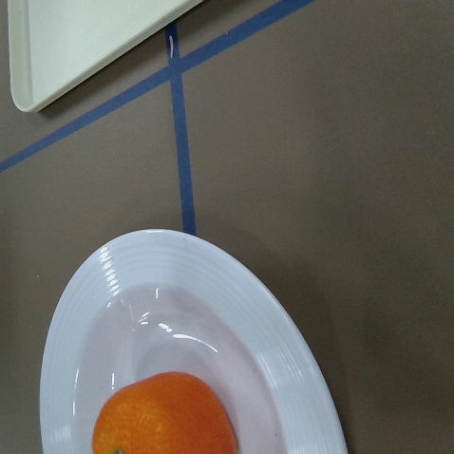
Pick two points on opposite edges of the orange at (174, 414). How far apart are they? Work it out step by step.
Actual size ≈ 6.4 cm
Edge pixels: (100, 414), (226, 414)
Size in pixels = 226 - 100 = 126 px
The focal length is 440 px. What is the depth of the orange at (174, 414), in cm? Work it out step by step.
Depth = focal length × actual size / size in pixels = 440 × 6.4 / 126 = 22.3 cm
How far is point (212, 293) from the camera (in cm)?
21.6
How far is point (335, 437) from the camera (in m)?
0.176
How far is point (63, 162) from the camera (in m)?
0.368
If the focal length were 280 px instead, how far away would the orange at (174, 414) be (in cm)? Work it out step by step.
Depth = focal length × actual size / size in pixels = 280 × 6.4 / 126 = 14.2 cm
